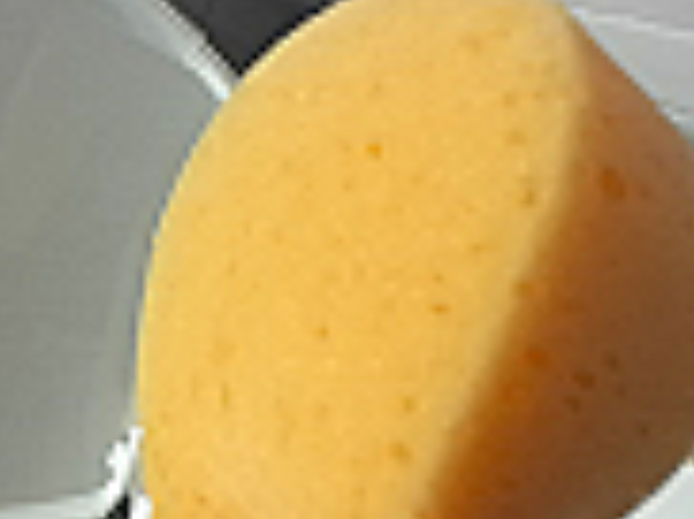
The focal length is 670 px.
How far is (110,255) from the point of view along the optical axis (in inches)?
16.03

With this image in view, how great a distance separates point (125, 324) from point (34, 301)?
0.059 meters

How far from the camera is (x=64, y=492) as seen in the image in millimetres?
417

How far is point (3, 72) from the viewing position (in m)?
0.363

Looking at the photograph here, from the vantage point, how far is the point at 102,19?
367mm

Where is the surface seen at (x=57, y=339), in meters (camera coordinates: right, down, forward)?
(-0.184, 0.051, 0.403)

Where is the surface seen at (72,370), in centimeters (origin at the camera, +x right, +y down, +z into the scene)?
(-17.7, 7.1, 41.0)

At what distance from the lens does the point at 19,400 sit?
15.68 inches

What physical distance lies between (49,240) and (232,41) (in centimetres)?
34.7

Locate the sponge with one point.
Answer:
(446,301)

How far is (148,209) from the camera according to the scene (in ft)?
1.349

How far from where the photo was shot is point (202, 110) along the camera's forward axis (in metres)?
0.407

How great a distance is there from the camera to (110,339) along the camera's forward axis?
41.6cm
